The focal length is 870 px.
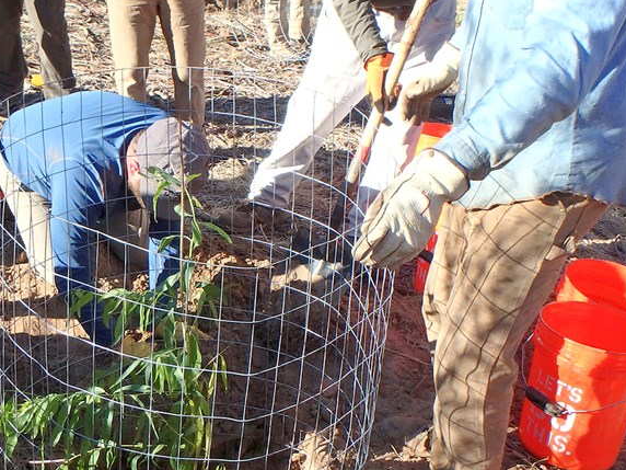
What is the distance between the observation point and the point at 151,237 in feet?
10.8

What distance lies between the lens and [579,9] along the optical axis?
6.80 feet

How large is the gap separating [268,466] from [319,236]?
1382mm

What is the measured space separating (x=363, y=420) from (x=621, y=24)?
1525 mm

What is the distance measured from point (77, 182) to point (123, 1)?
2.00 m

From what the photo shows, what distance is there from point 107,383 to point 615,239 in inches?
127

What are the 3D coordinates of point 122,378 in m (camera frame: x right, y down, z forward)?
(-0.56, 0.42, 2.48)

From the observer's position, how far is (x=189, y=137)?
126 inches

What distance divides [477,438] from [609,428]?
0.61 metres

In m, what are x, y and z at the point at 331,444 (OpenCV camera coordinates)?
(0.06, 0.73, 3.04)

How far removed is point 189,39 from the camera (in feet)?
16.7

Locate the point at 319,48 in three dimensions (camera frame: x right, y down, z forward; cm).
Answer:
(2, -91, 431)

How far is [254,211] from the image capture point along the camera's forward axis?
4.50 metres

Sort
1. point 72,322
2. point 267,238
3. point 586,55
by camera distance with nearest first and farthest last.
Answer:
1. point 586,55
2. point 72,322
3. point 267,238

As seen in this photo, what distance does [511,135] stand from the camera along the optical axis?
204 centimetres

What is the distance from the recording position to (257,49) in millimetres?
7209

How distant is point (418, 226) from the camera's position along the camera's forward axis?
7.02ft

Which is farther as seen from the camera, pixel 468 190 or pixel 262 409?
pixel 262 409

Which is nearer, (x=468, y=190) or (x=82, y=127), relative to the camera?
(x=468, y=190)

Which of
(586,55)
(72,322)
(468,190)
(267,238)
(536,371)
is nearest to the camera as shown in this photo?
(586,55)

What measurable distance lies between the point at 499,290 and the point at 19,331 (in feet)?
6.41

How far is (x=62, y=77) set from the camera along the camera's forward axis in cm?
533
